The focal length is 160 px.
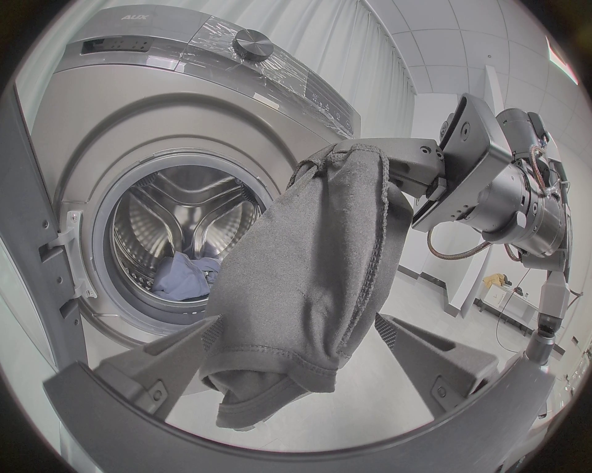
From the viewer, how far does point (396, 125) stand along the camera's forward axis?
151.8 cm

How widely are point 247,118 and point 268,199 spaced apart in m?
0.128

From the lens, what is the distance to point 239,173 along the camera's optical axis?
8.46 inches

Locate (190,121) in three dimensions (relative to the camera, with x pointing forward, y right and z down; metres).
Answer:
(0.154, -0.133, -0.147)

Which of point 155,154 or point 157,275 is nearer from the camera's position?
point 155,154

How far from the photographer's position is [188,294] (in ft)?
1.025

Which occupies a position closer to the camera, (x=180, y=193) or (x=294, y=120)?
(x=294, y=120)

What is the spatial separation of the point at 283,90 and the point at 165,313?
44.6cm

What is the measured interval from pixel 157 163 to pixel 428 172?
0.262 m

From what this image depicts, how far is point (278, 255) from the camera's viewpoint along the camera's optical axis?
102 millimetres

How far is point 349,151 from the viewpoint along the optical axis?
96mm

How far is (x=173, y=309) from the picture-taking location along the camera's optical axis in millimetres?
266

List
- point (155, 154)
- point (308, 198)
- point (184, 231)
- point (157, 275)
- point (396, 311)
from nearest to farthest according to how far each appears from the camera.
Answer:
point (308, 198)
point (155, 154)
point (157, 275)
point (184, 231)
point (396, 311)

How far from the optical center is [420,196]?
0.098 m

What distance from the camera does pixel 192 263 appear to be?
35.8 centimetres

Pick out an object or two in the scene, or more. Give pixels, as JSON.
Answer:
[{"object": "hanging garment", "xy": [296, 277]}]

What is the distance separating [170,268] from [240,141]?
344 millimetres

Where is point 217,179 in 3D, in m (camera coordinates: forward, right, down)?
(0.449, -0.240, -0.176)
